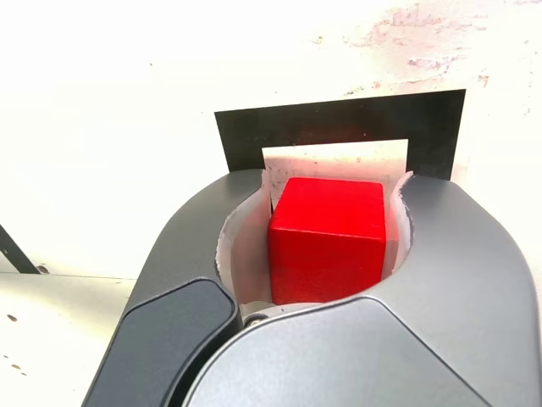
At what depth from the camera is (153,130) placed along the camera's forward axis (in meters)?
0.15

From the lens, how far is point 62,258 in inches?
8.97

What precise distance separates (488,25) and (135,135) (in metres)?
0.15

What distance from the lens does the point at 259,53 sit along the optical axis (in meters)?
0.12

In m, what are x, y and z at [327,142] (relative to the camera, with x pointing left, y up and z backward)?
(-0.025, 0.026, -0.140)

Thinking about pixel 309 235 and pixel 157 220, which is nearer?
pixel 309 235

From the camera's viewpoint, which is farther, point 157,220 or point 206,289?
point 157,220

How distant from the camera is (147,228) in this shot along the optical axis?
0.633 feet

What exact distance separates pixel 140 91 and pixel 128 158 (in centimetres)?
3.7

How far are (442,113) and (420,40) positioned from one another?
0.093 feet

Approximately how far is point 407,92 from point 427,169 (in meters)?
0.04

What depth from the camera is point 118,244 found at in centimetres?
20.7

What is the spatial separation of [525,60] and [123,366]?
14.5cm

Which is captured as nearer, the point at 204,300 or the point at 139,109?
the point at 204,300

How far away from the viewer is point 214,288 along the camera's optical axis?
7.2cm

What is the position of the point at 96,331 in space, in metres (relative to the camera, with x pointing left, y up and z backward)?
(0.149, -0.110, -0.282)

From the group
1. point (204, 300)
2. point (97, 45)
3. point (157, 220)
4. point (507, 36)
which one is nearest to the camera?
point (204, 300)

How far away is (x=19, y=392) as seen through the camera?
1.376 ft

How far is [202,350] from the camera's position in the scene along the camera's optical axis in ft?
0.20

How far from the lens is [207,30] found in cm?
12.3

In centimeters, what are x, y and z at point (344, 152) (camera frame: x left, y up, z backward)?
(-3.2, 2.2, -14.1)

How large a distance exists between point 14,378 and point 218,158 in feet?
1.42

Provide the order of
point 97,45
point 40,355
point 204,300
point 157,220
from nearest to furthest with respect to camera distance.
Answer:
point 204,300, point 97,45, point 157,220, point 40,355
